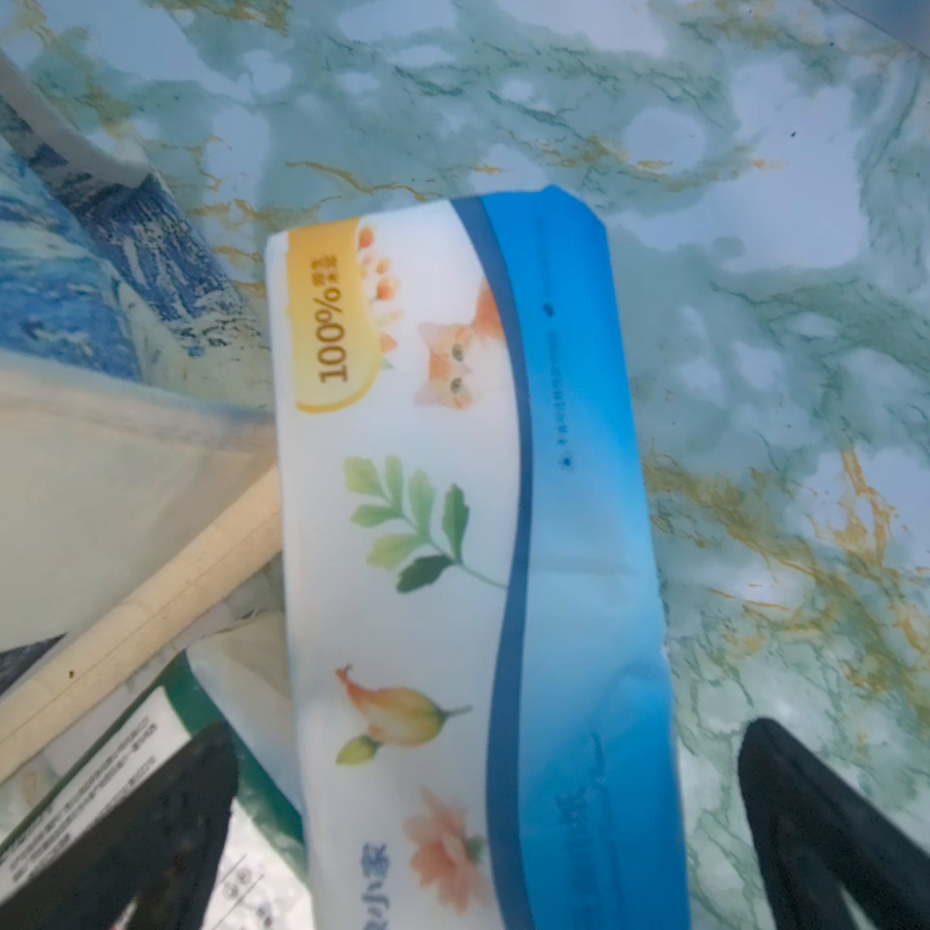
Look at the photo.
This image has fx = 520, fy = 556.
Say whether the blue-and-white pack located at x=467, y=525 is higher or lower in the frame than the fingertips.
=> In the frame, the blue-and-white pack located at x=467, y=525 appears higher than the fingertips.
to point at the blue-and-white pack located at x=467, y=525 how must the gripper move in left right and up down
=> Just 0.1 inches left and 1.6 inches up.
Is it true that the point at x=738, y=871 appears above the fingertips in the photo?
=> No.
